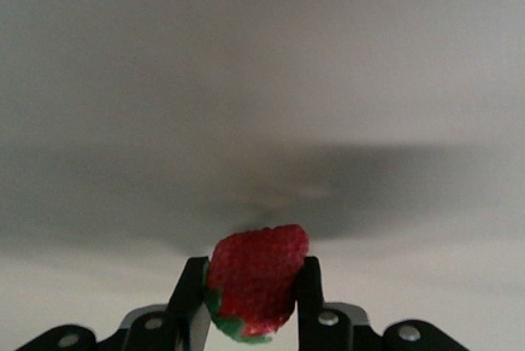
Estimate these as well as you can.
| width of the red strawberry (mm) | 27 |
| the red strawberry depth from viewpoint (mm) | 142 |
